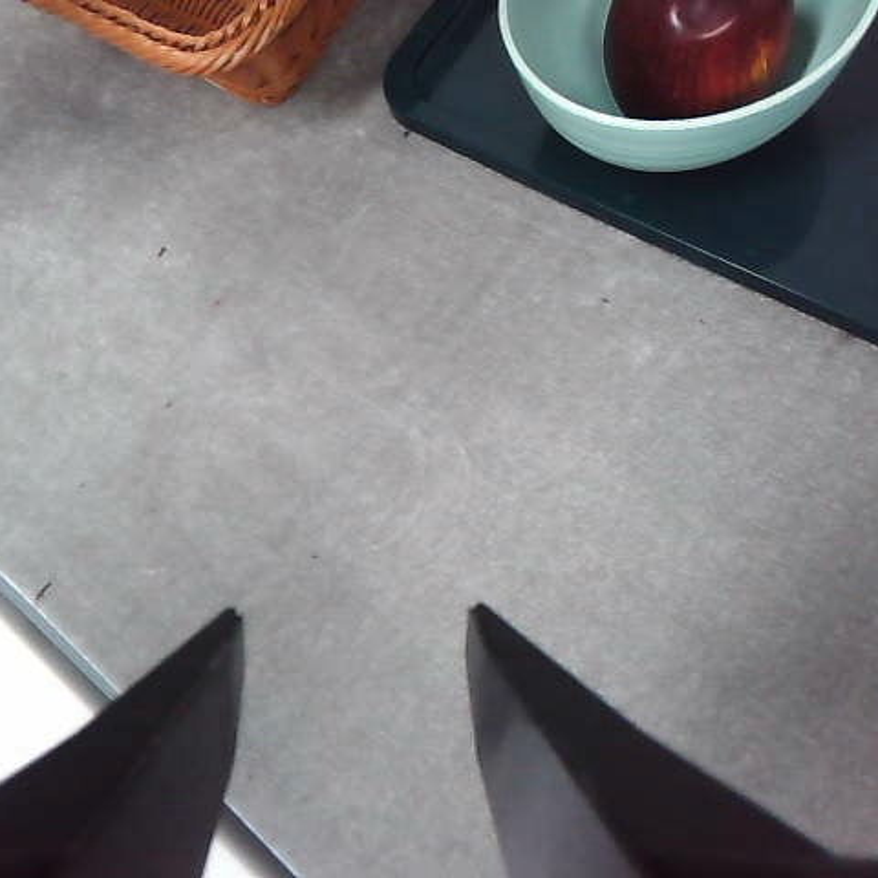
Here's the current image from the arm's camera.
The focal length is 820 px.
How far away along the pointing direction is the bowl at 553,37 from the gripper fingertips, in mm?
240 mm or so.
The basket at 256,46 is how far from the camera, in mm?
It's about 321 mm away.
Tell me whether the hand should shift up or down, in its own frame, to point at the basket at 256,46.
In the gripper's own frame, the vertical direction toward the basket at 256,46 is up.
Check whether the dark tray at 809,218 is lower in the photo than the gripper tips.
No.
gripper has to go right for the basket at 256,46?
no
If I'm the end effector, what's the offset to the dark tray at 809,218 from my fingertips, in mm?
Shift 160 mm right, 38 mm up and 193 mm forward.
